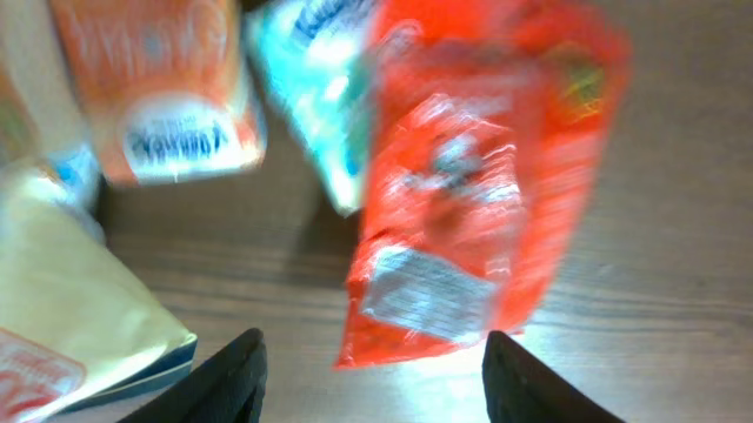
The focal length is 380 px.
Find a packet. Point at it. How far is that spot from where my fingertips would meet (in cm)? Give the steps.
Where the fingertips would meet: at (372, 350), depth ~ 9.5 cm
Packet: at (153, 51), depth ~ 10.7 cm
Forward = object depth - fingertip depth = 10.7 - 9.5 = 1.2 cm
Right of the fingertips ~ -6.2 cm
Down from the fingertips ~ -8.0 cm
Total distance = sqrt(forward**2 + right**2 + down**2) = sqrt(1.2**2 + (-6.2)**2 + (-8.0)**2) = 10.2 cm
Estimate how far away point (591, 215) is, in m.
0.196
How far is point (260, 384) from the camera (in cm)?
9.1
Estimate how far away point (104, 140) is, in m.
0.113
